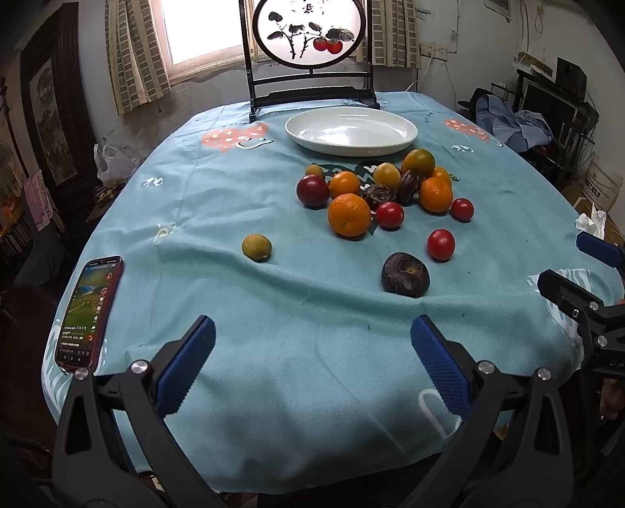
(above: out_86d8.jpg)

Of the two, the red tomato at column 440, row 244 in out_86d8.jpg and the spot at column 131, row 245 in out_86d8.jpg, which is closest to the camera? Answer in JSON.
{"answer": "red tomato at column 440, row 244 in out_86d8.jpg"}
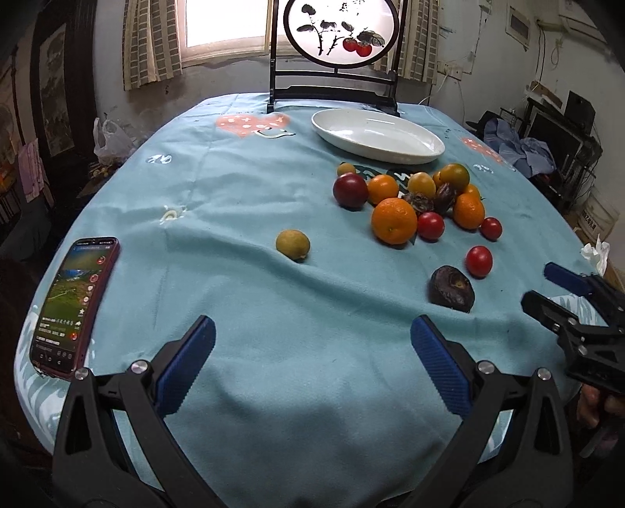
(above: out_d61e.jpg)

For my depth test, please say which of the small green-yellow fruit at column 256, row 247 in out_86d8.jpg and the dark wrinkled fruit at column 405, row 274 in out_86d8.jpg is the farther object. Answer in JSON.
{"answer": "small green-yellow fruit"}
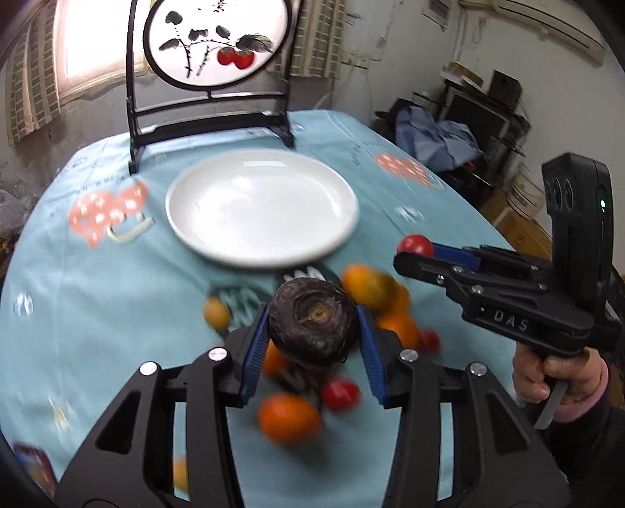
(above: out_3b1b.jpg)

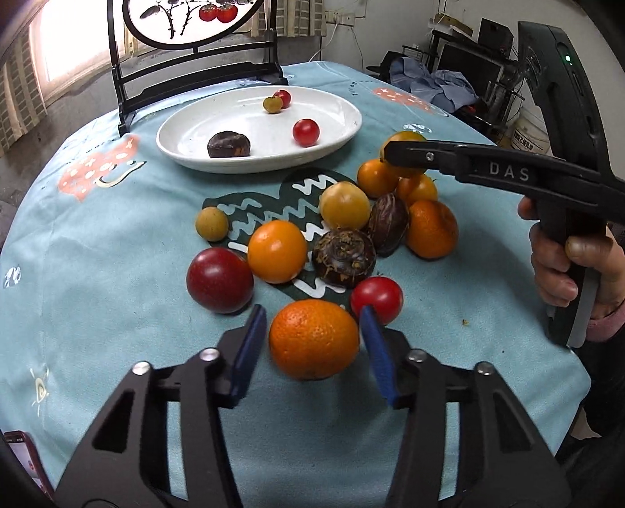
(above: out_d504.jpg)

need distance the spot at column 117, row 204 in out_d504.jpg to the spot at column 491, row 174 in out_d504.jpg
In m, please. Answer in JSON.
{"answer_m": 0.308}
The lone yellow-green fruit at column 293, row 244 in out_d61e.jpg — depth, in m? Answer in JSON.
{"answer_m": 0.196}
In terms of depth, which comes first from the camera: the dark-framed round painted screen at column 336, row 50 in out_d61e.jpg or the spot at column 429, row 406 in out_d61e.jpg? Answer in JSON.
{"answer": "spot at column 429, row 406 in out_d61e.jpg"}
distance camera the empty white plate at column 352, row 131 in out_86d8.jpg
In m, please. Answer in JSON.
{"answer_m": 0.455}
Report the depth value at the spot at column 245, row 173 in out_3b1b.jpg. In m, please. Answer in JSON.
{"answer_m": 0.377}
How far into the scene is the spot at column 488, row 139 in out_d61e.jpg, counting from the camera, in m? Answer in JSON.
{"answer_m": 0.951}
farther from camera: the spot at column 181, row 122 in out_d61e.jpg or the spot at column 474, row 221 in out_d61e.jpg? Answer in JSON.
{"answer": "spot at column 181, row 122 in out_d61e.jpg"}
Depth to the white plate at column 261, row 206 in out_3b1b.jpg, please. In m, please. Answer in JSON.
{"answer_m": 0.327}
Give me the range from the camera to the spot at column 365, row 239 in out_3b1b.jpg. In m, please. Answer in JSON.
{"answer_m": 0.321}
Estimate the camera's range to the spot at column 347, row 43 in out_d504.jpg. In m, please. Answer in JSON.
{"answer_m": 0.960}
